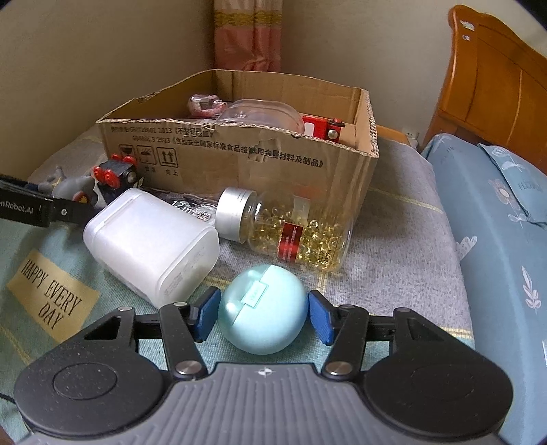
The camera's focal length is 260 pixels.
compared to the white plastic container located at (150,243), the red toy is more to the right in this shot.
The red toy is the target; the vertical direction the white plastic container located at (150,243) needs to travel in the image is up.
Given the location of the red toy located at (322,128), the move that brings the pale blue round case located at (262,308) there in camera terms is 0.06 m right, 0.15 m up and 0.13 m forward.
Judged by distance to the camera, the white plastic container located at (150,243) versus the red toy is closer.
